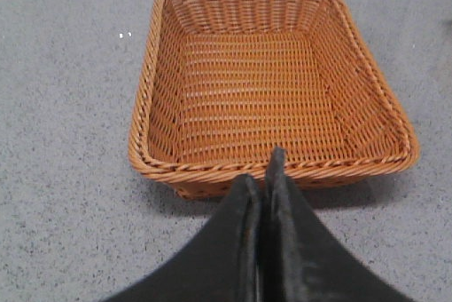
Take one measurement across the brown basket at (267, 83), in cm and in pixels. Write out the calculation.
Physical size ≈ 24.2 cm
Edges: (137, 93), (387, 87)
Apparent size = √((387 − 137)² + (93 − 87)²) = 250 px
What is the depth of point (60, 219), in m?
0.370
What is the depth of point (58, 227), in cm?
36.4
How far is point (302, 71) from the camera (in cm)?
54.3
